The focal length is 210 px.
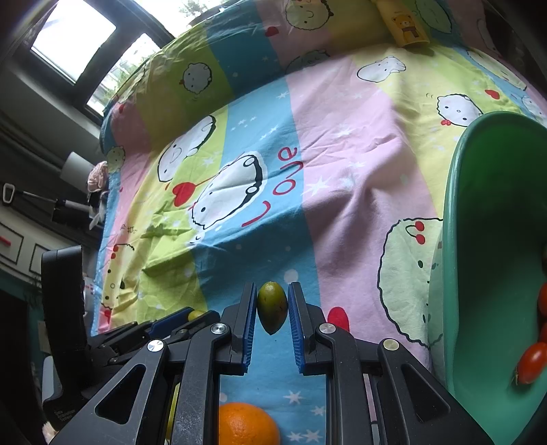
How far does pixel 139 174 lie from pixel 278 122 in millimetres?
378

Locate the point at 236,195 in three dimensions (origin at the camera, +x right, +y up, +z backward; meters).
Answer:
(-0.037, 0.041, -0.218)

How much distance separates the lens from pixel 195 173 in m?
0.292

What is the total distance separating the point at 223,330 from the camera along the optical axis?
3.03 inches

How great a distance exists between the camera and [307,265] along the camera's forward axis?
0.523ft

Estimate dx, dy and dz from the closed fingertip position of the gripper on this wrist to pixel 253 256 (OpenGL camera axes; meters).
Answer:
(-0.016, 0.018, -0.047)

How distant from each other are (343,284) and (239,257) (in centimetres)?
8.9

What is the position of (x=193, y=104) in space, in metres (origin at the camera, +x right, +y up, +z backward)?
(-0.175, 0.290, -0.384)

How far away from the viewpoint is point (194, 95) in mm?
371

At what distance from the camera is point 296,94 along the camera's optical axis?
0.247 metres

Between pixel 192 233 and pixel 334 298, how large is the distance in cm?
15.8

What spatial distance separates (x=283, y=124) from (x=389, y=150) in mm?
136

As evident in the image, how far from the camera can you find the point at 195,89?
36.2 cm

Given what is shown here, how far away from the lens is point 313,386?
0.124 meters

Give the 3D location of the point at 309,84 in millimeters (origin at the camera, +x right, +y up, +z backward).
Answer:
(55, 214, -243)

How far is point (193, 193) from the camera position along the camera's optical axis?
0.278 m

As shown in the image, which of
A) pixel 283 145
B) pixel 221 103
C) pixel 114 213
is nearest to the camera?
pixel 283 145

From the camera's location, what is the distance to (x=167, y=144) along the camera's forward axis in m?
0.414

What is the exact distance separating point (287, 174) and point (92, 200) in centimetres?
75.2

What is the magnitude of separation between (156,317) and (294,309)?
19.5 centimetres

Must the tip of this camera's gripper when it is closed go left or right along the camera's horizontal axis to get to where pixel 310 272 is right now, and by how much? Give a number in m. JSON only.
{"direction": "right", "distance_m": 0.028}

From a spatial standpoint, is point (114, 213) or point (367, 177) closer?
point (367, 177)

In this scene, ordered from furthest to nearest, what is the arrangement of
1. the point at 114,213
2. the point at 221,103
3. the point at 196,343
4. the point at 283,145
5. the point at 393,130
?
the point at 114,213, the point at 221,103, the point at 283,145, the point at 393,130, the point at 196,343

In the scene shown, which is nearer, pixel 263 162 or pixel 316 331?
pixel 316 331

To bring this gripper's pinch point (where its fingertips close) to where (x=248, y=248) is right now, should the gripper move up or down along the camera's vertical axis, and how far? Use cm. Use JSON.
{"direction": "up", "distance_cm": 2.5}

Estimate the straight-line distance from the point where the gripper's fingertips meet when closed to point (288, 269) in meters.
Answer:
0.041

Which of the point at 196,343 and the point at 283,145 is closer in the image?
the point at 196,343
